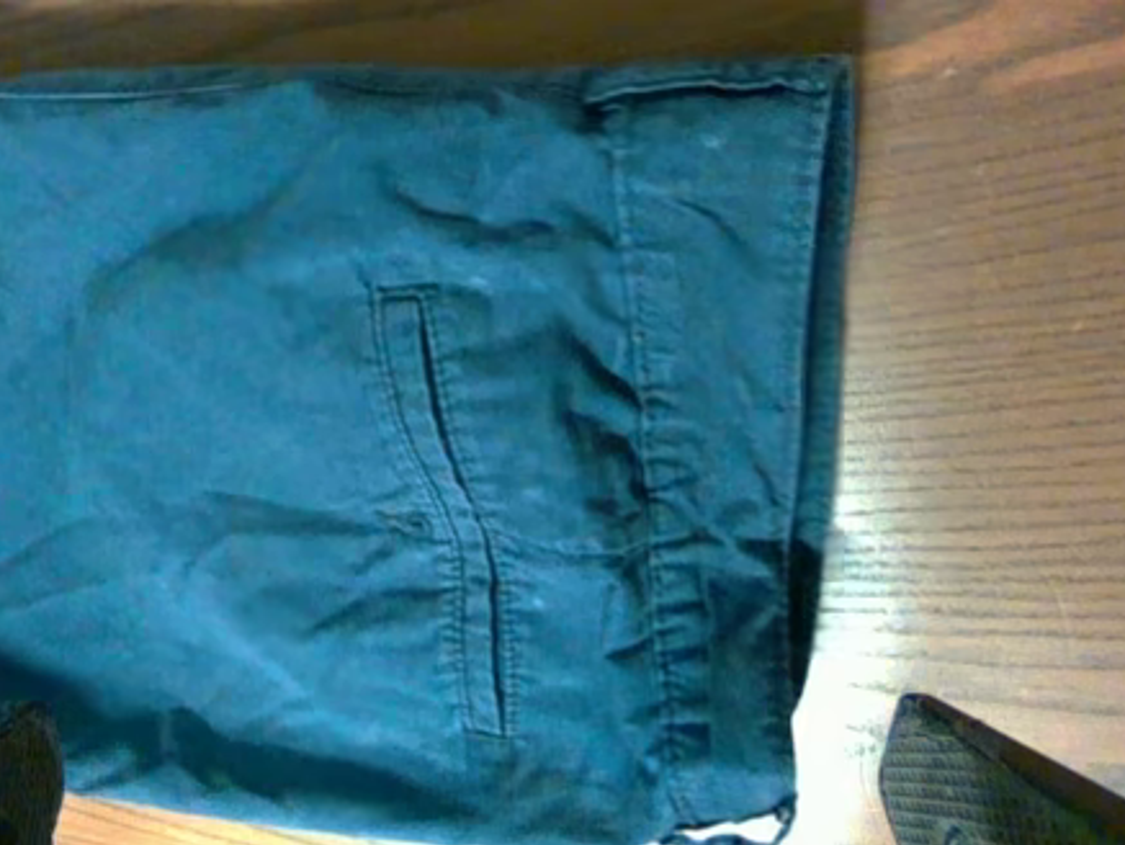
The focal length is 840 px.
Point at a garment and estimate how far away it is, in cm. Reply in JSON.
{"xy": [287, 382], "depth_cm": 24.9}
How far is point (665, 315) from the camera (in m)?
0.209
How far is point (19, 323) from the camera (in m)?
0.289
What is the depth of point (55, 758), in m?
0.098
